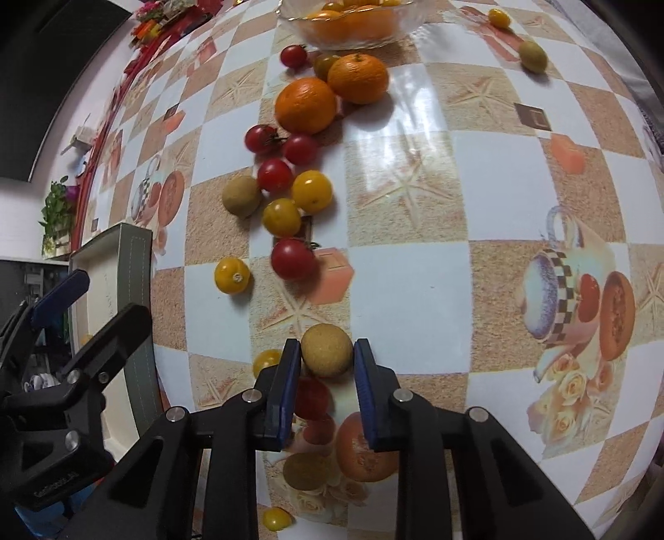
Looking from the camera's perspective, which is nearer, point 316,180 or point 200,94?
point 316,180

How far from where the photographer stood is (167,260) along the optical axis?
0.601 ft

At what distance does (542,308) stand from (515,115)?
117 mm

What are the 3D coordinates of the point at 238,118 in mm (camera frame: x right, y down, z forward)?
(-71, -133, 166)

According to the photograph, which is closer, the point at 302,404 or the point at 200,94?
the point at 302,404

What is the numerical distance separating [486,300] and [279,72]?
0.224m

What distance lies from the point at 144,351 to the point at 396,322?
203 mm

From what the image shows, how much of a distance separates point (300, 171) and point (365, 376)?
12.0 cm

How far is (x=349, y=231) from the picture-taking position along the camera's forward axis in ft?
0.435

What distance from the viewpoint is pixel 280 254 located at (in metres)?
0.124

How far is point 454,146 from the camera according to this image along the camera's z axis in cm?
11.4

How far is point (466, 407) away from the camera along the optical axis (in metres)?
0.107

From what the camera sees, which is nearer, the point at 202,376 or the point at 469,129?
the point at 469,129

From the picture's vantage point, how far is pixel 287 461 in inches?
4.79

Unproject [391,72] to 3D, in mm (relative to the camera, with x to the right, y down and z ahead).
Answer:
(45, -145, 126)

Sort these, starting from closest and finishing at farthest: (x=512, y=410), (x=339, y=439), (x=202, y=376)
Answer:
(x=512, y=410) → (x=339, y=439) → (x=202, y=376)

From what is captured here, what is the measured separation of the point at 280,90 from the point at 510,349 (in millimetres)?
230

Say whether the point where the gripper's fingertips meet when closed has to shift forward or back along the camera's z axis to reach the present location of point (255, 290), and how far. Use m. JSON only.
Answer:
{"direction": "forward", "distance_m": 0.022}

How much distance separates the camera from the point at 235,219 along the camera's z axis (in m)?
0.159

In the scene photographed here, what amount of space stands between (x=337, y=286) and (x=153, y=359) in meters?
0.181

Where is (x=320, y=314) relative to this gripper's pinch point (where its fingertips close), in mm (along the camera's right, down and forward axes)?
(-4, -20, 7)

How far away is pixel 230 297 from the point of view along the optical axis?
15.8 centimetres

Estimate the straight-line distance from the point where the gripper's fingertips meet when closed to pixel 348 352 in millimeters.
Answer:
19

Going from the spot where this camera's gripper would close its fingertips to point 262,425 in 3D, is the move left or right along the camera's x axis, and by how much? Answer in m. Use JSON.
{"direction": "left", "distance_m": 0.020}

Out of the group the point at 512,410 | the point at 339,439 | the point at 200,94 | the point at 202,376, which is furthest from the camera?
the point at 200,94

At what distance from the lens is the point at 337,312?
5.25 inches

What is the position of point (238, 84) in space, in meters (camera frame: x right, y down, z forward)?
(-0.080, -0.183, 0.171)
